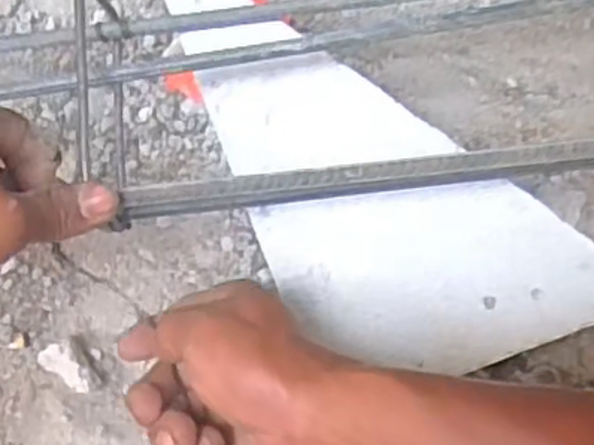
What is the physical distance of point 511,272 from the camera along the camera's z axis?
464mm

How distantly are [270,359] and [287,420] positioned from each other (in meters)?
0.025

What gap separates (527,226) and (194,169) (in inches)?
8.11

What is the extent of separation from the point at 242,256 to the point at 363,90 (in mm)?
133

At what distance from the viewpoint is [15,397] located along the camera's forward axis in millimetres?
524

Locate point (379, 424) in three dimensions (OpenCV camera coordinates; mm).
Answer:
(31, 77, 332)

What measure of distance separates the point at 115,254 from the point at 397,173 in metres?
0.213

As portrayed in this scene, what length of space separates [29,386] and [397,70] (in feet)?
0.985

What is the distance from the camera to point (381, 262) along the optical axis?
460 millimetres

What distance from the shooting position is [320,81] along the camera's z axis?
0.475 meters

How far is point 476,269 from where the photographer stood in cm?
46.2

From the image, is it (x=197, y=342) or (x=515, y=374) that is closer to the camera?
(x=197, y=342)

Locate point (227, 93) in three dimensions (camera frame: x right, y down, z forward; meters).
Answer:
(-0.038, -0.069, 0.472)

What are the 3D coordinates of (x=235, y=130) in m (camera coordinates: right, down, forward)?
(-0.034, -0.049, 0.474)

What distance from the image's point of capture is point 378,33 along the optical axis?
0.441 metres

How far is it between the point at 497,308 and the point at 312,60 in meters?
0.163

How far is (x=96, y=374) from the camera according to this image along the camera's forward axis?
52.7 cm

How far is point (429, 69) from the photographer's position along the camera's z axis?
1.821 ft

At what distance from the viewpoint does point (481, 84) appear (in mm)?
558
